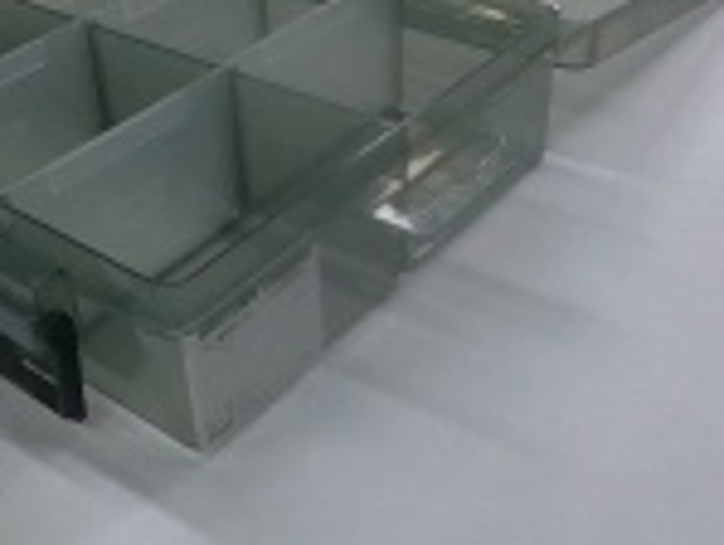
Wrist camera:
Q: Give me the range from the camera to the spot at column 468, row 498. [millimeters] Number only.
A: 186
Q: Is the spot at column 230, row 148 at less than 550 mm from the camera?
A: yes
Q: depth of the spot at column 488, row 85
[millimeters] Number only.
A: 222
